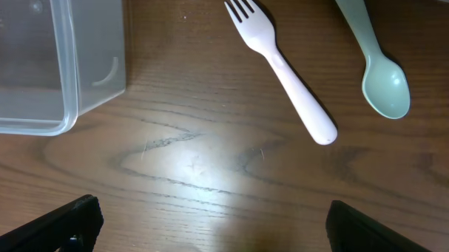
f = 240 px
In the wrist camera image, pointing straight at the white fork seen at (282, 68) requires the gripper to move up.
In the wrist camera image, pointing straight at the pale green spoon seen at (379, 68) requires the gripper to move up.
The forward distance from the fingertips along the tool axis to the white fork seen at (282, 68) is 14.4 cm.
Compared with the jaws, the pale green spoon seen at (379, 68) is off to the right.
The gripper's remaining advance to be level with the pale green spoon seen at (379, 68) is 13.0 cm.
Measured left/right from the fingertips, the white fork seen at (282, 68) sits 6.4 cm to the right.
